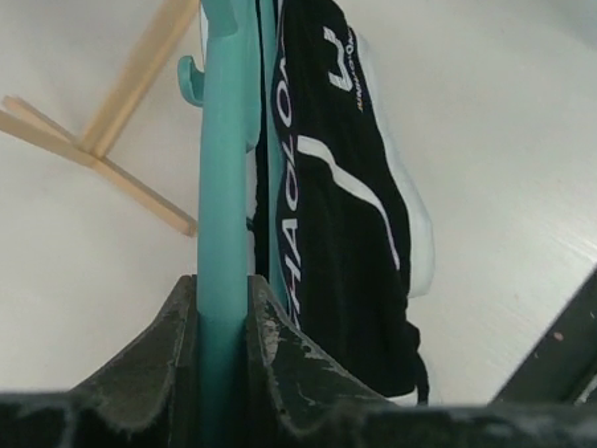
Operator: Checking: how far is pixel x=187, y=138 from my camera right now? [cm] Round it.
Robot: 57 cm.
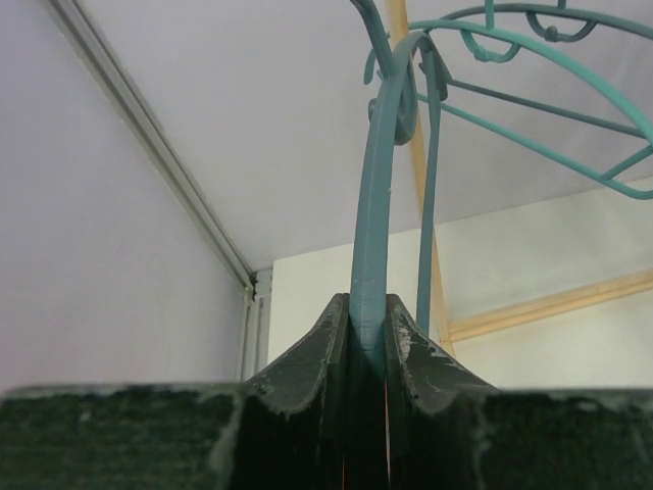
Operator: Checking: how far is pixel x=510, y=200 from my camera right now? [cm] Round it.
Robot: 83 cm.
